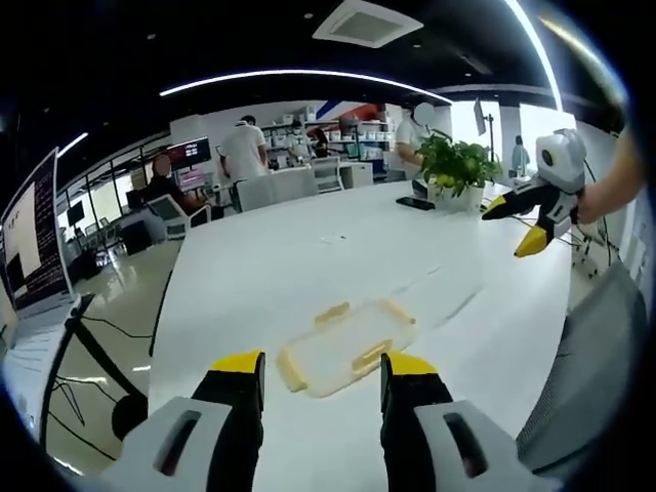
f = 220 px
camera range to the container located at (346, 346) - 28.1 cm
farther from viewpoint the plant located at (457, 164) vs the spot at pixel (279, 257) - the plant located at (457, 164)
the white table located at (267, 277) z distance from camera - 46.7 cm
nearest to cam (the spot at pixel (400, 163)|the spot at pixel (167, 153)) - the spot at pixel (400, 163)
